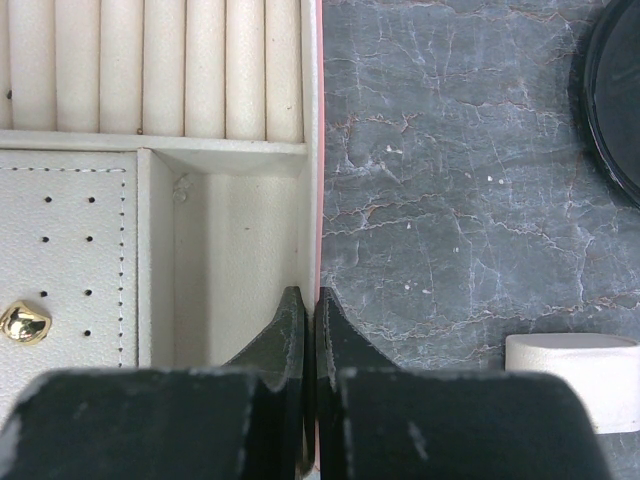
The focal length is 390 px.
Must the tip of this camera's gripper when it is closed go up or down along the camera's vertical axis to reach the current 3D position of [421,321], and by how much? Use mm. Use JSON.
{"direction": "down", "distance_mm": 23}

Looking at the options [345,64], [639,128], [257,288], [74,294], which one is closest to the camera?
[74,294]

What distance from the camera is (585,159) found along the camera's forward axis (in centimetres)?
23.0

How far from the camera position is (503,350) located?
220 mm

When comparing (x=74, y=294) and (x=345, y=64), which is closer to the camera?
(x=74, y=294)

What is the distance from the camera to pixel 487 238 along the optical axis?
0.720 ft

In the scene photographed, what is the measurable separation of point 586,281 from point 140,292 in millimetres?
240

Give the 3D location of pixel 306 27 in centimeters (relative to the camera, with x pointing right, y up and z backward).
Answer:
(-0.4, 7.0, -12.7)

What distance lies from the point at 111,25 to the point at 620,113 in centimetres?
26.2

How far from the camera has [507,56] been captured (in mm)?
222

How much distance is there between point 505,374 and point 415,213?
0.18 metres

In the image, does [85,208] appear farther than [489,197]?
No

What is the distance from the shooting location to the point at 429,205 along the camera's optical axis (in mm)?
214

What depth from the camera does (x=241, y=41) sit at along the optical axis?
129 millimetres

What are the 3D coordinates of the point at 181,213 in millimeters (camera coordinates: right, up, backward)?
(-51, 10, -146)

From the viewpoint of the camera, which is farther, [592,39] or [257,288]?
[592,39]

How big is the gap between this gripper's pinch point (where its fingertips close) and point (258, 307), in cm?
2.2

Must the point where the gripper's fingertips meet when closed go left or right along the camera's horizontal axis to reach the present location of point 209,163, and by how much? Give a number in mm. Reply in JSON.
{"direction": "left", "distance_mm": 36}

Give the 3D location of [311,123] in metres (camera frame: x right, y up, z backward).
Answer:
(-0.002, 0.037, -0.125)

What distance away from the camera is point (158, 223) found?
12.5cm

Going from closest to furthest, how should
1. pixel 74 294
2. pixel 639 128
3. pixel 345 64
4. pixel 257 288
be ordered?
pixel 74 294 → pixel 257 288 → pixel 345 64 → pixel 639 128

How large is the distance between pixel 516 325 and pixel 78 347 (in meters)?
0.21

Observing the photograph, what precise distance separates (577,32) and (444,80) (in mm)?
91

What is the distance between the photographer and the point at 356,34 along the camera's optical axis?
0.21m

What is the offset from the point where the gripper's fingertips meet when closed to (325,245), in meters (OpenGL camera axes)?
(0.006, 0.018, -0.056)

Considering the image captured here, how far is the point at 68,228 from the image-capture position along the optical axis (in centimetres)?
11.5

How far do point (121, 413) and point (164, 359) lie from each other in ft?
0.35
